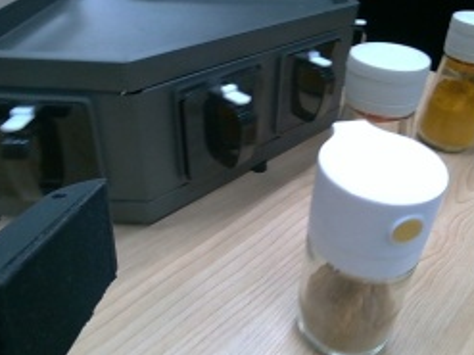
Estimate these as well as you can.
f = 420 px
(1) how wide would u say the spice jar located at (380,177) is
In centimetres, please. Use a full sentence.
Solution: The spice jar located at (380,177) has a width of 5.5 cm.
